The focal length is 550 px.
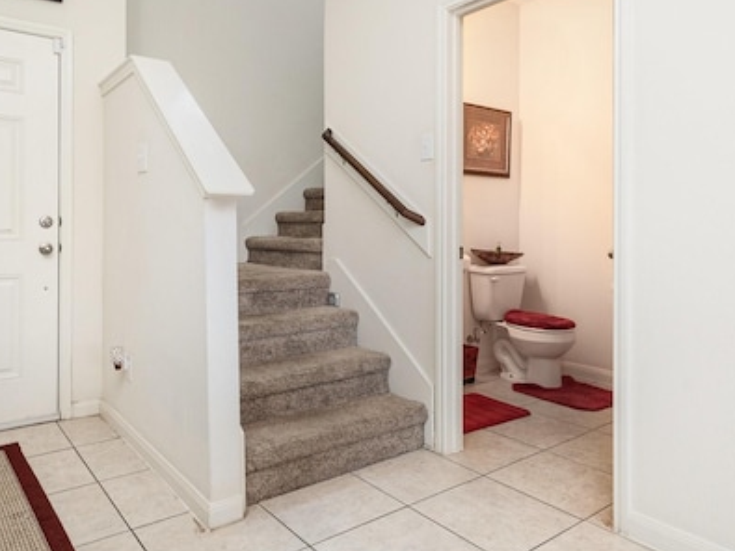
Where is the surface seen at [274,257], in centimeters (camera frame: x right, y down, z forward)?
(-62, -12, 362)

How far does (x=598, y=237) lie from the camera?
12.5 ft

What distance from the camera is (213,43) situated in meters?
3.72

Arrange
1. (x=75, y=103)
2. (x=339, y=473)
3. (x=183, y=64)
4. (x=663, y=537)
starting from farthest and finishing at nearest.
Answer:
(x=183, y=64) → (x=75, y=103) → (x=339, y=473) → (x=663, y=537)

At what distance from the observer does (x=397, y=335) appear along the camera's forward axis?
2.77m

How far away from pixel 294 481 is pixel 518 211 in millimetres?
2797

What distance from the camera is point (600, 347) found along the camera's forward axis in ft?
12.6

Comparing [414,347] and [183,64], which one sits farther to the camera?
[183,64]

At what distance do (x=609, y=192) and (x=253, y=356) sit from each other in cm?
257

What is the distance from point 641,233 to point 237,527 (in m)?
1.66

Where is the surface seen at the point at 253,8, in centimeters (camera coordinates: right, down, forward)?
(-83, -195, 391)

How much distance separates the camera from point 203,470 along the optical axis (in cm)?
192

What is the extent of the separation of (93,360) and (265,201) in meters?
1.65

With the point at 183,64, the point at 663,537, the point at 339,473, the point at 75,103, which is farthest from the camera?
the point at 183,64

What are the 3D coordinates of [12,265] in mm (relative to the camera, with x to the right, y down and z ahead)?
(-1773, -52, 2645)

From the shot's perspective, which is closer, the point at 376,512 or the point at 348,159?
the point at 376,512

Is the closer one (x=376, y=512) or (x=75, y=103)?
(x=376, y=512)

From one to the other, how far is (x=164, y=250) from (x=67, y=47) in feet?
4.76

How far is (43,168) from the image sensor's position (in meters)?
2.70

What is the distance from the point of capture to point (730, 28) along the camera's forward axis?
1.63 metres

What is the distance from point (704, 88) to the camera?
5.52 feet

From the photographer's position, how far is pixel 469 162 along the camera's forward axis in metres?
3.85

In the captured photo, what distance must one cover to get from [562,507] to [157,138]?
6.94ft
